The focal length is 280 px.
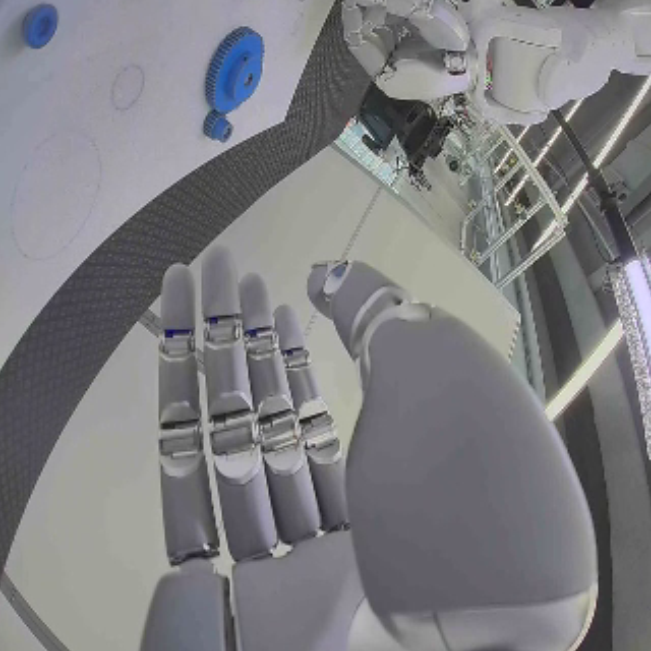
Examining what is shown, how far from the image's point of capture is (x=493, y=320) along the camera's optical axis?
1.422 meters

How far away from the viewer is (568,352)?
2130mm

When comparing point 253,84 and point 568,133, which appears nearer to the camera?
point 253,84

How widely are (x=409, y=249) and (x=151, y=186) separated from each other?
1.313 meters

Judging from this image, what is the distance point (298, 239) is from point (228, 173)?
0.956 meters

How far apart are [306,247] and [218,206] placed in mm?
938

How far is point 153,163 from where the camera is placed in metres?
0.174

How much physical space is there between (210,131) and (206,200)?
8.6cm

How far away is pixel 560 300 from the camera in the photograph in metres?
2.454

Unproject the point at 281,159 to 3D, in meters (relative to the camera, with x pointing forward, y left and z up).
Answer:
(0.418, 0.076, 0.215)

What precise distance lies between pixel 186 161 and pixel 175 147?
2.2cm

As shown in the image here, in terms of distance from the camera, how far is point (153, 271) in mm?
255

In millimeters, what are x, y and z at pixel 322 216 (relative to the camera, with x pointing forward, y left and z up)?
(1276, 22, 415)

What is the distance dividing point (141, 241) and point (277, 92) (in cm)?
19.0

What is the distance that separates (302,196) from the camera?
1.267 m

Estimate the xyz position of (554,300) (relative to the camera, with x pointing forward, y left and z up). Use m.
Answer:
(2.548, -2.748, 0.328)

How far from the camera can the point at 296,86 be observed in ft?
0.970

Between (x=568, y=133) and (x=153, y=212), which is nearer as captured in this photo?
(x=153, y=212)

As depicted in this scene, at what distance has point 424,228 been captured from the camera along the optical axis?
4.495 feet

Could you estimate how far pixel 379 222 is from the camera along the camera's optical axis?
133.1 centimetres
